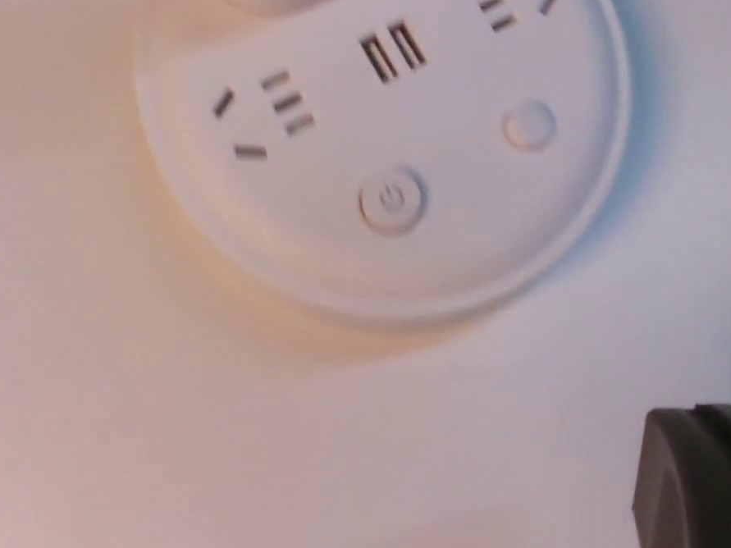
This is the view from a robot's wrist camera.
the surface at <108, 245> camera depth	214 mm
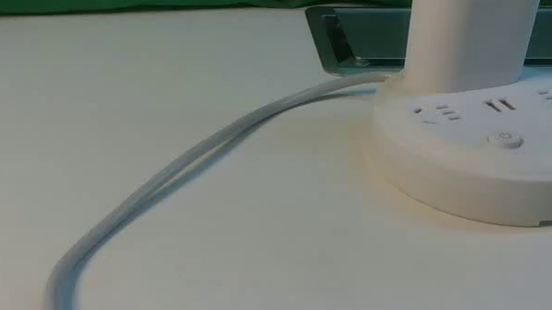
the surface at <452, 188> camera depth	402 mm
